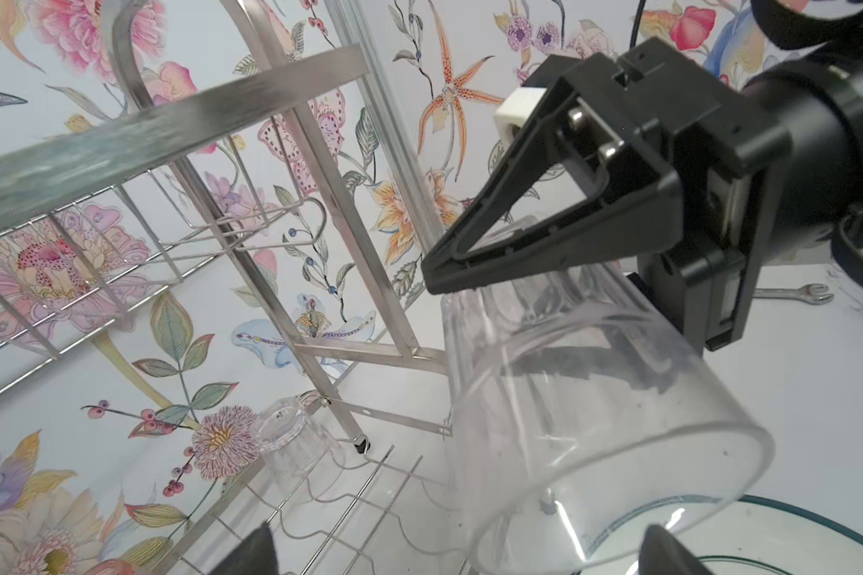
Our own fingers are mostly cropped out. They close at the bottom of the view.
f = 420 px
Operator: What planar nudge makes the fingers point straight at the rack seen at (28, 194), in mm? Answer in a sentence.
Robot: Move 105 millimetres left and 66 millimetres up to align with the rack seen at (28, 194).
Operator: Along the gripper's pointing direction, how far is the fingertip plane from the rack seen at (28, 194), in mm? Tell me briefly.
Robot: Close to 44 millimetres.
